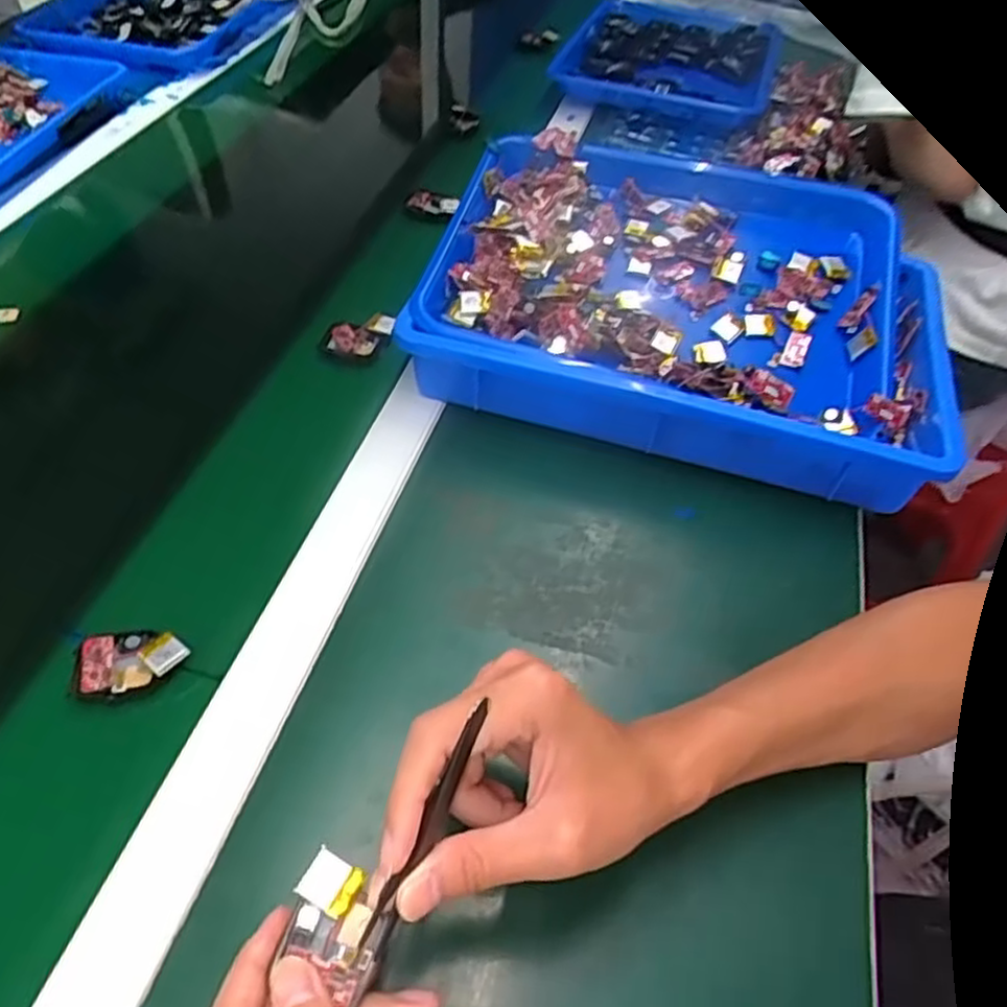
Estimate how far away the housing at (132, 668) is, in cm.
40.7
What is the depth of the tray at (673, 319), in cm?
58.1
